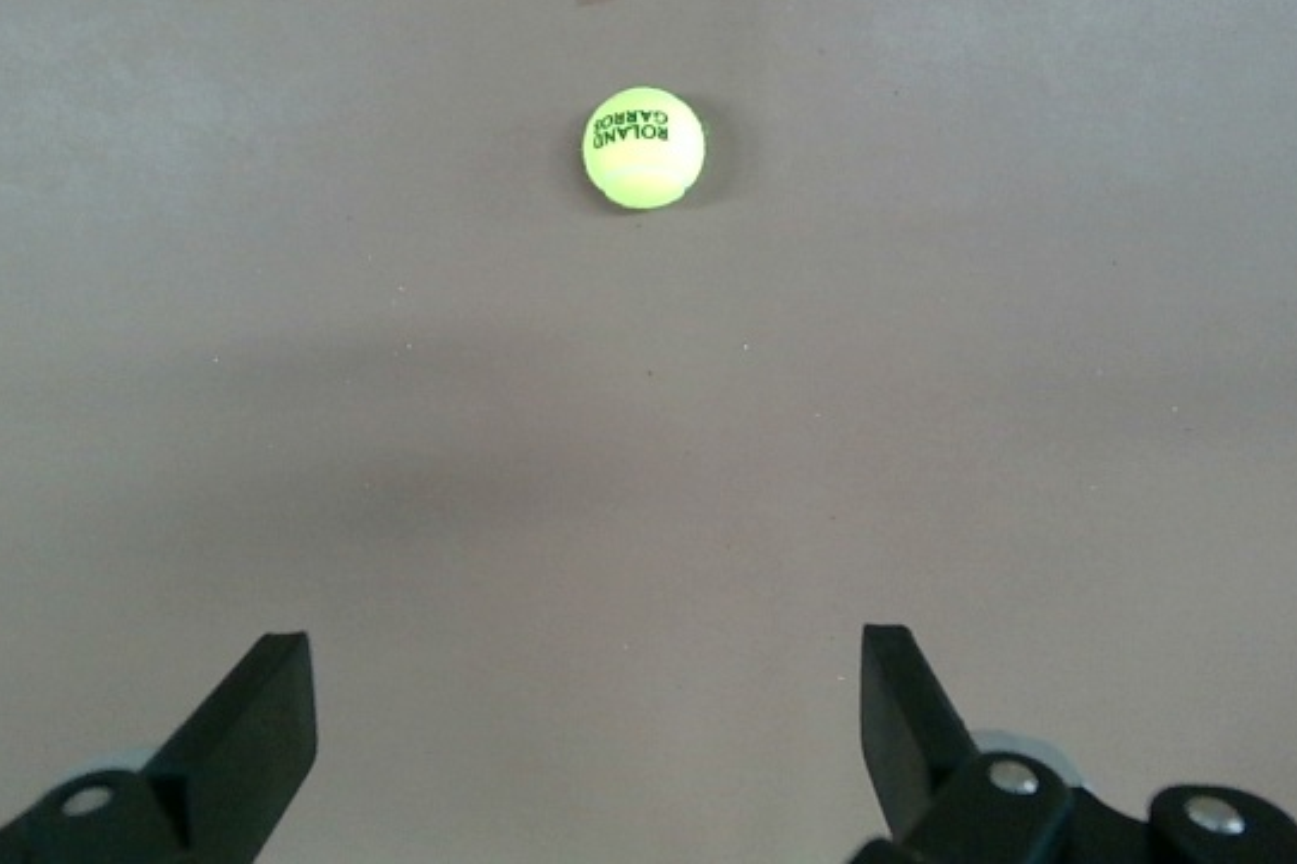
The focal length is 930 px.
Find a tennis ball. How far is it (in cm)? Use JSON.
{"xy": [647, 144], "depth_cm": 49.9}
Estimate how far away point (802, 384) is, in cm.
58.1
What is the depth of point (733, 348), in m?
0.580
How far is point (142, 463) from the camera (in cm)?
60.6
